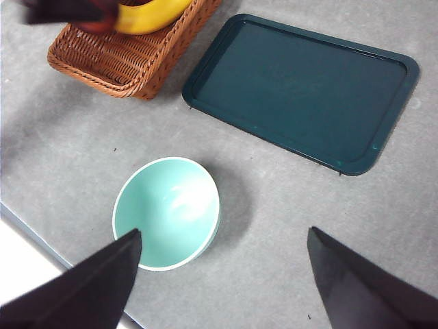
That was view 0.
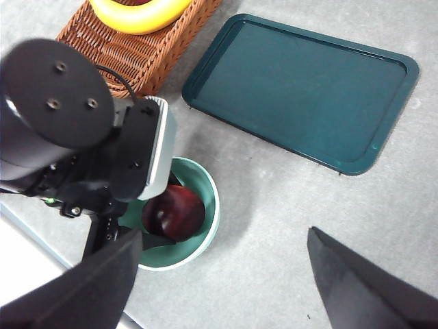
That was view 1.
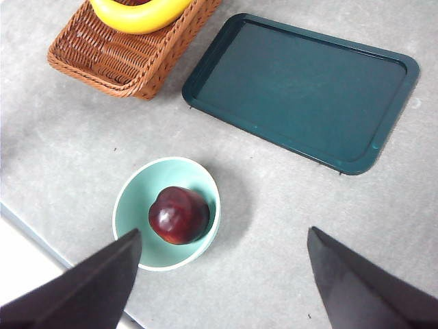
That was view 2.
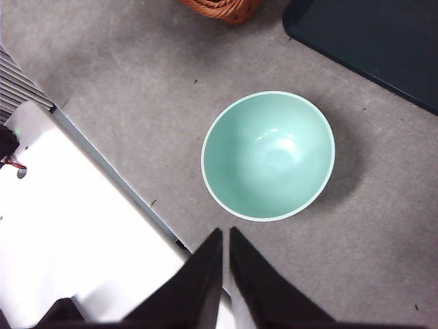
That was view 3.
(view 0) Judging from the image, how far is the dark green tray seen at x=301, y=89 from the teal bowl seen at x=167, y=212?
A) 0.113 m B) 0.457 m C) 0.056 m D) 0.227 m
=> D)
